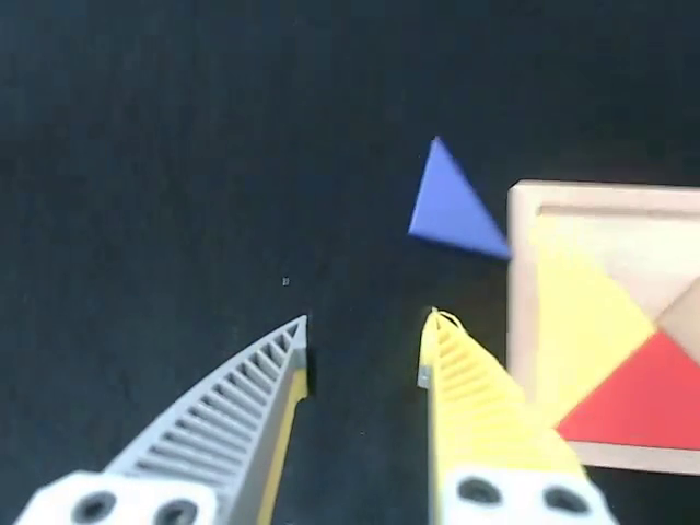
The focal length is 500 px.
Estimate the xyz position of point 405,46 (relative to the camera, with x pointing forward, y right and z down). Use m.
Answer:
(0.232, 0.031, -0.097)

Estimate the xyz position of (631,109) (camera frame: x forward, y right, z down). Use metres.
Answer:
(0.221, 0.130, -0.065)

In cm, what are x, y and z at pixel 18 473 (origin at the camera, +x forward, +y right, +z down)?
(21.3, -13.8, 9.3)

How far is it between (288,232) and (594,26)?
0.551 ft

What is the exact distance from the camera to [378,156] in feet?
0.739

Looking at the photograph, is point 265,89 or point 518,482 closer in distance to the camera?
point 518,482

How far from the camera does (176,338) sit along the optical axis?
0.712 ft

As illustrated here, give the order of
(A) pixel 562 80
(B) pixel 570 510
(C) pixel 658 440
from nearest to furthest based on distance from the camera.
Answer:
(B) pixel 570 510 → (C) pixel 658 440 → (A) pixel 562 80

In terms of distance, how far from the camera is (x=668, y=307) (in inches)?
8.03

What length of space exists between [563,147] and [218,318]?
170 mm

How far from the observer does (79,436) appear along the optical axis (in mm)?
213

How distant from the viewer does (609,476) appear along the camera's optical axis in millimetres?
199

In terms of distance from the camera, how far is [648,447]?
0.639 ft

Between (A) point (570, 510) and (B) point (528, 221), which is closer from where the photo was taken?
(A) point (570, 510)

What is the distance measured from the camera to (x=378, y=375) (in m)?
0.210

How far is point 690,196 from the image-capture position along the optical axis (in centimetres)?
21.2

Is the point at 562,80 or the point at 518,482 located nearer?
the point at 518,482

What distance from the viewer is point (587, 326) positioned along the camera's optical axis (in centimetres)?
20.4

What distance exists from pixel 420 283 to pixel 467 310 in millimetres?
23

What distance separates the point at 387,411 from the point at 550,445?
5.04 inches

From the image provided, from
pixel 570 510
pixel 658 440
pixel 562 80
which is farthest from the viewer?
pixel 562 80

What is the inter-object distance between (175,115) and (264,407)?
0.177 meters

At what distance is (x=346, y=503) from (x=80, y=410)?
4.70 inches
